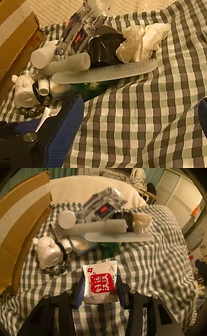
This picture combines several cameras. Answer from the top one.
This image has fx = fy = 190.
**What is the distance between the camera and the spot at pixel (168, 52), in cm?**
24.7 cm

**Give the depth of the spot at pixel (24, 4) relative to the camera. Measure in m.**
0.355 m

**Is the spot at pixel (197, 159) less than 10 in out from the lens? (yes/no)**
Yes

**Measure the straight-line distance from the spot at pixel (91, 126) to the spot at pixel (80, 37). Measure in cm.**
13.7 cm

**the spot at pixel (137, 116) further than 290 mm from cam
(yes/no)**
No

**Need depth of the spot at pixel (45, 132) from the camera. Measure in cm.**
9.0 cm

